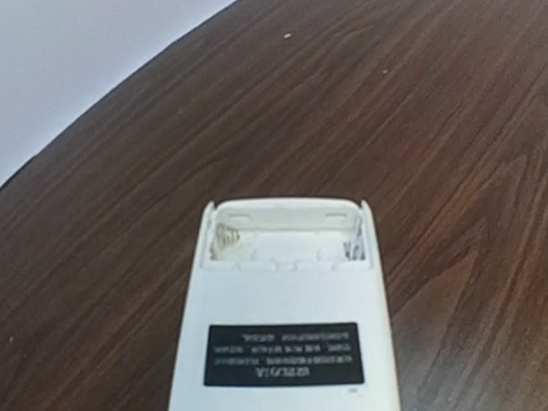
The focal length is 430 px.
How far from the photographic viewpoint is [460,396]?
161 mm

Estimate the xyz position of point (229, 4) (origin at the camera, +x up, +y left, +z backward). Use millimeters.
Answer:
(277, 61, -545)

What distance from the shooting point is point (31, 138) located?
441 millimetres

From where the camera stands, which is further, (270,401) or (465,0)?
(465,0)

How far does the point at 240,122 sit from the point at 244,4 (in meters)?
0.274

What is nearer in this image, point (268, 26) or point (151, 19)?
point (268, 26)

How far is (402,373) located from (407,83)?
0.731 ft

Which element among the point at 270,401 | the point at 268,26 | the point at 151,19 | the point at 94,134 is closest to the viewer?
the point at 270,401

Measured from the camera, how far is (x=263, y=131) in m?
0.323

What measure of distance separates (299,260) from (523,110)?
231 mm

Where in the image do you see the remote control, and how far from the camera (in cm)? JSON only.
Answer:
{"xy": [286, 393], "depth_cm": 8.8}

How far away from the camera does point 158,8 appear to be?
499mm

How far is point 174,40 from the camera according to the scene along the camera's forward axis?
0.517 m

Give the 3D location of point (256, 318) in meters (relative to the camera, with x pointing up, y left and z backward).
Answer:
(-0.028, 0.004, -0.103)

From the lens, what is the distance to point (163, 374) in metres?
0.211

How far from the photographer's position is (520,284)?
0.185 metres

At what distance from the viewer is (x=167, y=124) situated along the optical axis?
377 millimetres

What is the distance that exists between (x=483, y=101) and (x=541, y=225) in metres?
0.114
